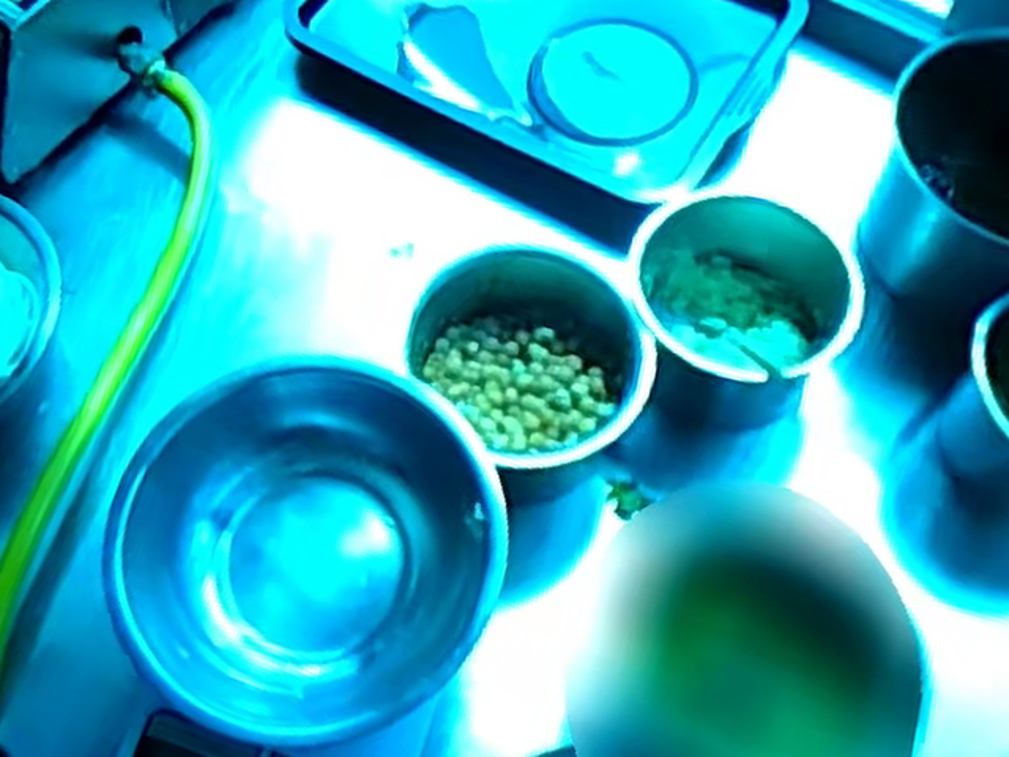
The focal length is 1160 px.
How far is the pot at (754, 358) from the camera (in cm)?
67.1
